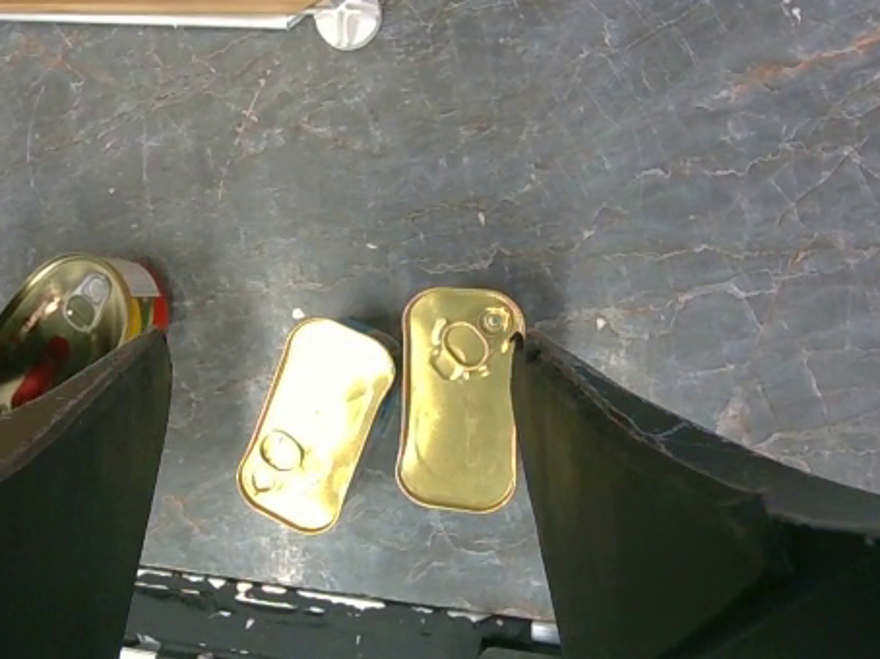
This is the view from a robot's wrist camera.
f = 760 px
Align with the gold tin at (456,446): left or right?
Right.

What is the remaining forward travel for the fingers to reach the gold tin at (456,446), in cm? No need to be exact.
Approx. 7cm.

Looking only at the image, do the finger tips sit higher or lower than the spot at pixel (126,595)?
Higher.

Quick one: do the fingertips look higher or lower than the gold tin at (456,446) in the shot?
Higher.

